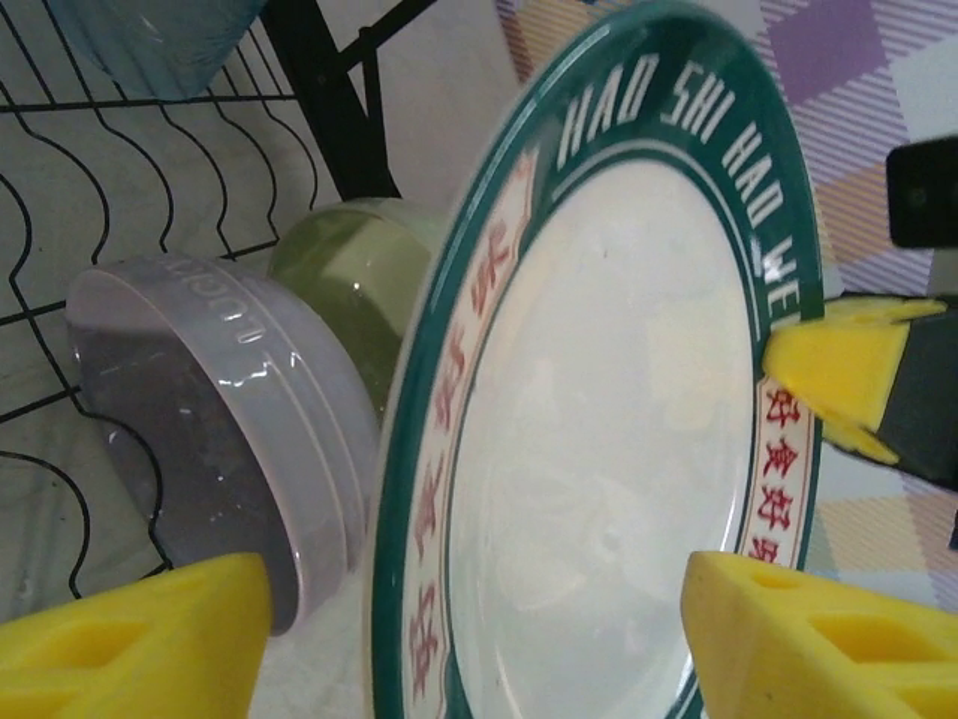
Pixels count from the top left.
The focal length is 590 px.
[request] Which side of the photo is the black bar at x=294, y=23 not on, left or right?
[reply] Right
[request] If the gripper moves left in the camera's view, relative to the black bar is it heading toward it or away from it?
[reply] Toward it
